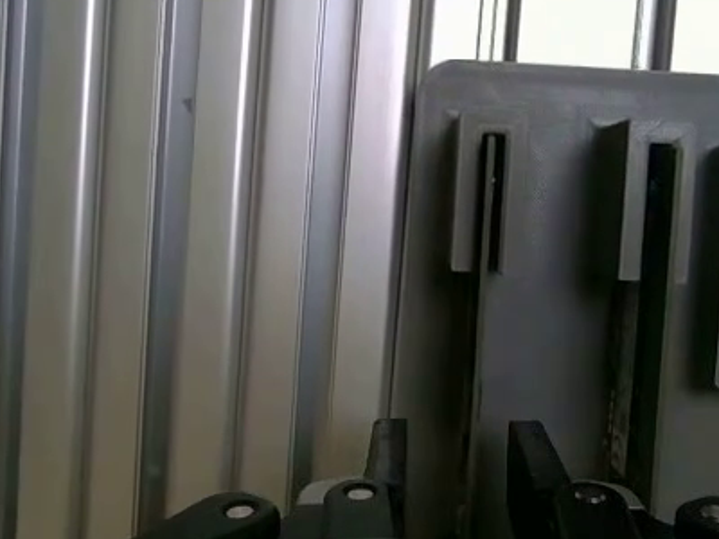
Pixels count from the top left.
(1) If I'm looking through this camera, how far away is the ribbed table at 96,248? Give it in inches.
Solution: 7.3 in.
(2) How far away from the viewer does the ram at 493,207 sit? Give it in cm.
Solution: 15.4 cm.
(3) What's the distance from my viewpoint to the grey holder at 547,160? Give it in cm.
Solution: 17.1 cm.
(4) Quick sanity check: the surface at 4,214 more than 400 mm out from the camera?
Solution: No.
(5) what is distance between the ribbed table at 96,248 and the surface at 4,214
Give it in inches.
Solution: 1.0 in.
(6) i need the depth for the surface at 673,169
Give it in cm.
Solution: 14.2 cm.
